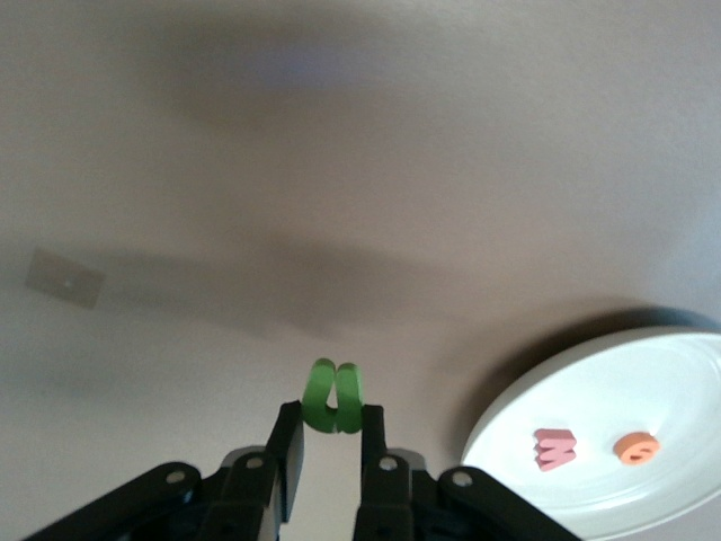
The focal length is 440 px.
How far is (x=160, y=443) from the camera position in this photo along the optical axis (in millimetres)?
260

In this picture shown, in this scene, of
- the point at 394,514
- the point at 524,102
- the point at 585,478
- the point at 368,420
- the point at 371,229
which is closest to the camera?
the point at 394,514

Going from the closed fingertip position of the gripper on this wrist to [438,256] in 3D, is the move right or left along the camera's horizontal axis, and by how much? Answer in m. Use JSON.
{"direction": "right", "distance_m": 0.047}

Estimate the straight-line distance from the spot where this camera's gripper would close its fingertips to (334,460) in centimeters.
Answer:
13.3

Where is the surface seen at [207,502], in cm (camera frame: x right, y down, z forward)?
(-3.9, 5.8, 10.9)

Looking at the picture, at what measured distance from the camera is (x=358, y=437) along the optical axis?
271 millimetres

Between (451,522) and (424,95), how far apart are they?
0.146 meters

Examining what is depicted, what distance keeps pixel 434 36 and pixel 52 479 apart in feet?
1.073

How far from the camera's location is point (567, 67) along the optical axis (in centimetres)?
16.9

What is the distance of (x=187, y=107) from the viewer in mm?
165

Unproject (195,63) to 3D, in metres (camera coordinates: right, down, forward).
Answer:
(-0.061, -0.076, 0.158)

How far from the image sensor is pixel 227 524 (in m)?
0.088

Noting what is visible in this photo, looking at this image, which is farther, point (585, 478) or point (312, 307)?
point (585, 478)

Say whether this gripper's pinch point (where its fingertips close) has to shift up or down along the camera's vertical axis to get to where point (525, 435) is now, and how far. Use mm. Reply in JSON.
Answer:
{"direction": "down", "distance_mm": 44}

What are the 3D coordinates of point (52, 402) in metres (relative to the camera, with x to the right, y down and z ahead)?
(-0.170, 0.072, 0.236)

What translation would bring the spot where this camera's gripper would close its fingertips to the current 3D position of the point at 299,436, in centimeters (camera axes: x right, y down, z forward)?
(-1.1, -0.4, -1.6)

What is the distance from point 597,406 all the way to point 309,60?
10.11 inches

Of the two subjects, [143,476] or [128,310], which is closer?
[143,476]

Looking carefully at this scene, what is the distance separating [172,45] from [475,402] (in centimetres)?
23.7

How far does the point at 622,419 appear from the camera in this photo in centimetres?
27.9

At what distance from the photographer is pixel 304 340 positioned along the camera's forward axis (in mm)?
229

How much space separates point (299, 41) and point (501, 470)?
0.278 meters

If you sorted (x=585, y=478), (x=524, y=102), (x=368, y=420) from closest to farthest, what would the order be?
(x=368, y=420)
(x=524, y=102)
(x=585, y=478)

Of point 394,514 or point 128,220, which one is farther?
point 128,220

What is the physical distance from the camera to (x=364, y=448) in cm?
12.9

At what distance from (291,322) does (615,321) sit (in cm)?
17.7

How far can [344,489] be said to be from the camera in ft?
0.982
